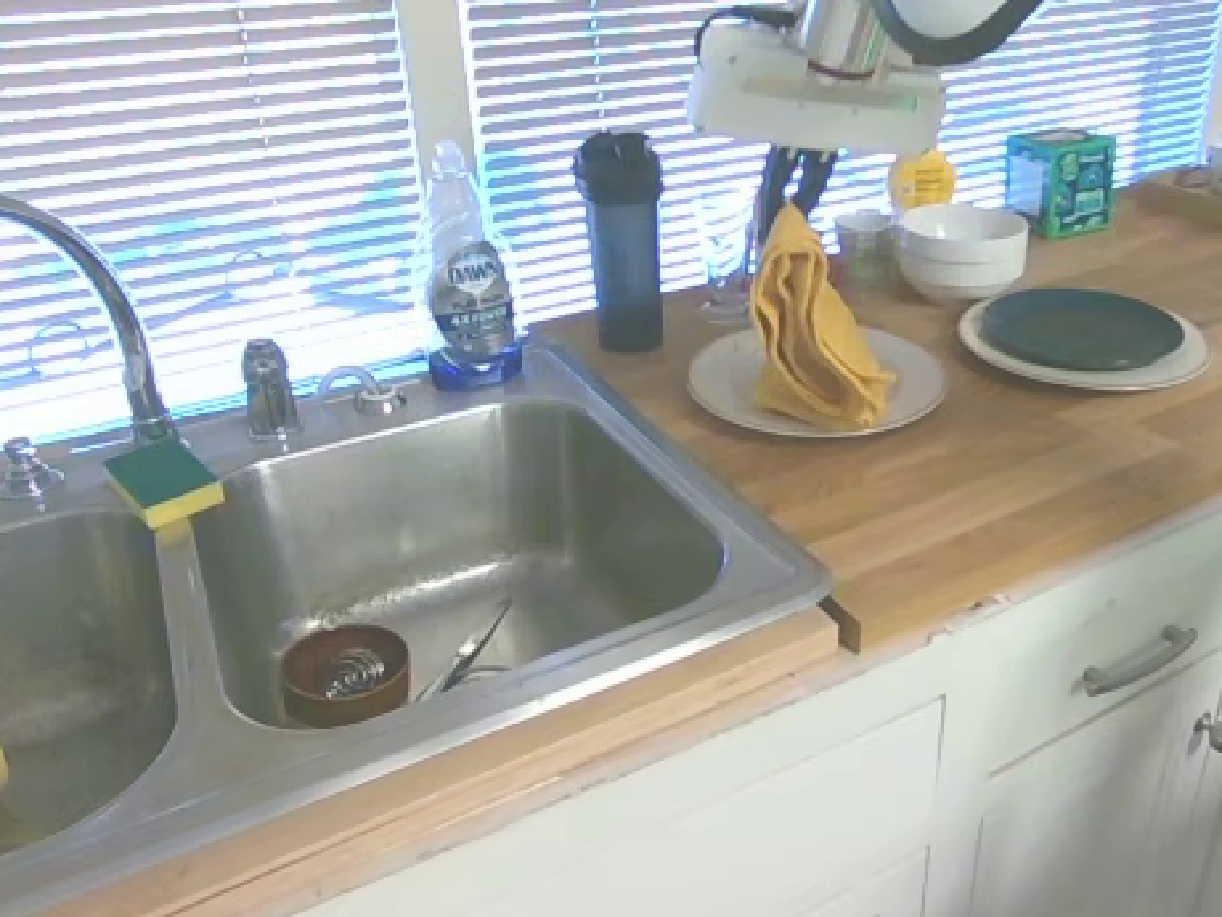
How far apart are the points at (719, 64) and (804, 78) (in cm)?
6.5
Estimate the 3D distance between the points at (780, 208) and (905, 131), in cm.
11.3
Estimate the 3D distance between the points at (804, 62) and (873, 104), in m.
0.08
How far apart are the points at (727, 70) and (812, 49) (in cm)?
6.1
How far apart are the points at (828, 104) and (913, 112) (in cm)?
7.1
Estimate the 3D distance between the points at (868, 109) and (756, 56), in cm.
10.2
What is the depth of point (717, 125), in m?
0.77
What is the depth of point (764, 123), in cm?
78.1
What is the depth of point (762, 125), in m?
0.78
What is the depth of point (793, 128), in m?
0.79
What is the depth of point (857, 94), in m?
0.77
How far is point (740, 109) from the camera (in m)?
0.77
